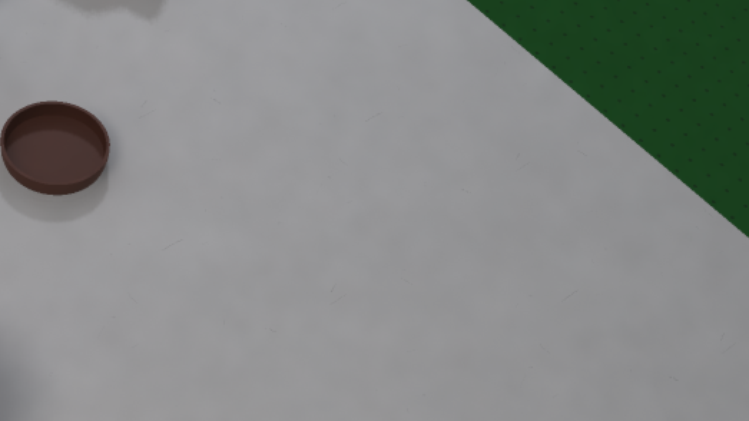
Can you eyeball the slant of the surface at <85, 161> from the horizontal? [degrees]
0

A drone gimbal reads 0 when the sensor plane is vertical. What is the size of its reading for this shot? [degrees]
50

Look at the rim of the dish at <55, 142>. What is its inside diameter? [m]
0.056

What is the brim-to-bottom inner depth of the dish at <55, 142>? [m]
0.009

